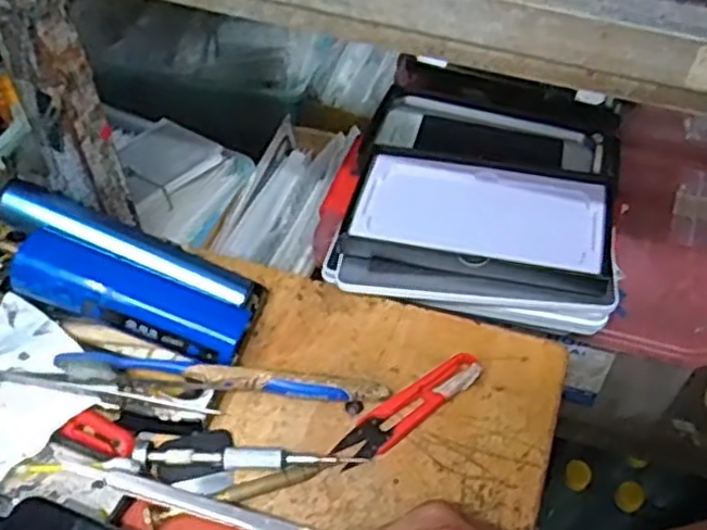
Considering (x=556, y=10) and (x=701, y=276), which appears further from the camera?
(x=701, y=276)

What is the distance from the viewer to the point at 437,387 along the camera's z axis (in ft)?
1.491

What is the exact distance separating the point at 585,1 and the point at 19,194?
13.22 inches

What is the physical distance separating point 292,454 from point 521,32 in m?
0.254

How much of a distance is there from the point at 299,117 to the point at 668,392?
1.395ft

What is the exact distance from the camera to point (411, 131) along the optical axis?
0.620 m

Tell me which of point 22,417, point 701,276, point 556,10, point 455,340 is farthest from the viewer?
point 701,276

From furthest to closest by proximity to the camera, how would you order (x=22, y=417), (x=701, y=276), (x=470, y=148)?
(x=470, y=148)
(x=701, y=276)
(x=22, y=417)

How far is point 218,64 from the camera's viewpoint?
0.783 metres

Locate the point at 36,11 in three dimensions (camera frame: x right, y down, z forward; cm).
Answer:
(-15.2, -12.3, 38.6)

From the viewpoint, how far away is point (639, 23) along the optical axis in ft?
1.019

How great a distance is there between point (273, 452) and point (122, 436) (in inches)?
3.30

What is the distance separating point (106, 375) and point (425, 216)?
0.727 feet

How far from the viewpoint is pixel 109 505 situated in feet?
1.376

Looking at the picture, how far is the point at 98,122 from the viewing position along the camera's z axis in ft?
1.483

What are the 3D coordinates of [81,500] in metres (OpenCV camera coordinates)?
(-0.143, 0.125, 0.422)

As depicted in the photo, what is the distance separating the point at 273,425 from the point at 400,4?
0.246m

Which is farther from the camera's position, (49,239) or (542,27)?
(49,239)

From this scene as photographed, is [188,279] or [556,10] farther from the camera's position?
[188,279]

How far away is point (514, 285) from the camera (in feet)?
1.592

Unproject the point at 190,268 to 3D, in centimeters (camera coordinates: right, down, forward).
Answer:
(-9.8, 0.2, 47.9)

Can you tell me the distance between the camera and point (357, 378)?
1.541 feet

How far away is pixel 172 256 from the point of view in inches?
18.87
